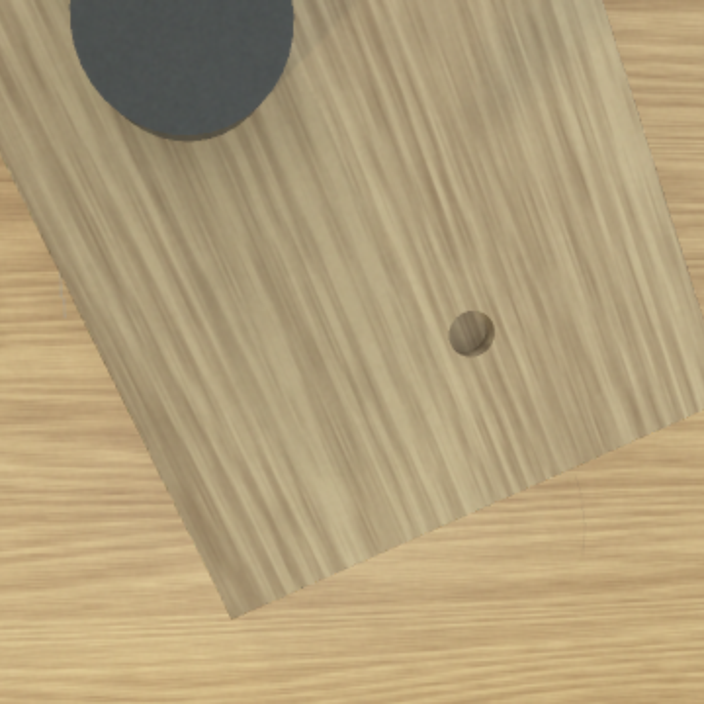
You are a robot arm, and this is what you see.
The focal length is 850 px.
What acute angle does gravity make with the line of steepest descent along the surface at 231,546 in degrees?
90
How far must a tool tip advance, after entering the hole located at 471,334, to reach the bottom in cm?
0.7
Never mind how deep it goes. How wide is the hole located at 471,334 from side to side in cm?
1.3
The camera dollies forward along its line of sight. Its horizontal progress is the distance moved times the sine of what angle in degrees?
16
